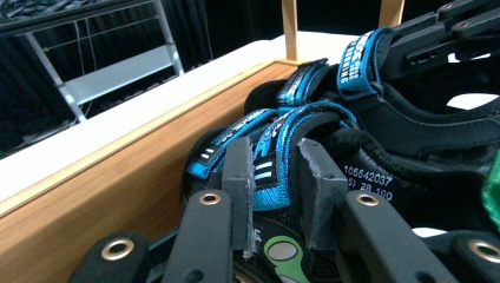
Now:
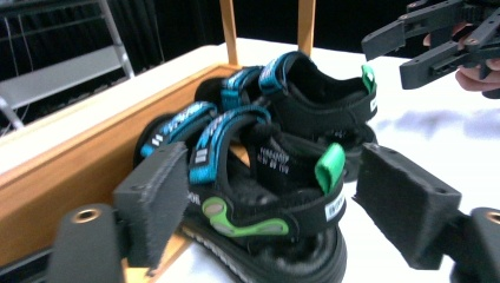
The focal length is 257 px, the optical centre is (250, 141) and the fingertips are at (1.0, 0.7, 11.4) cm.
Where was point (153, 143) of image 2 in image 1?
[203, 156]
